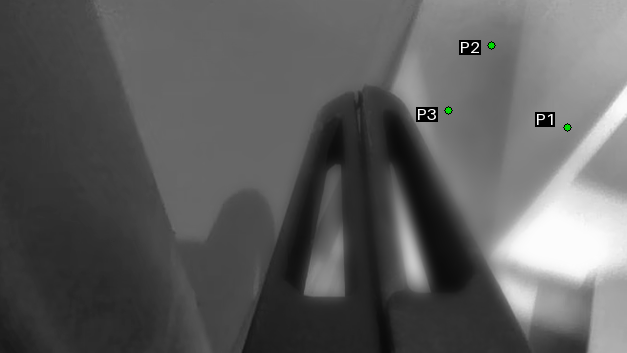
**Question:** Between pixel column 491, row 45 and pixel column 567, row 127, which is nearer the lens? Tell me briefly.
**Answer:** It looks like pixel column 567, row 127 is nearer.

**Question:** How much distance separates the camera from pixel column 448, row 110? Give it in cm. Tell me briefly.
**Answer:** 98.2 cm or so.

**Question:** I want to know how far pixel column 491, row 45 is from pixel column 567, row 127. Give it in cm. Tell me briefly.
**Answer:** roughly 37.2 cm

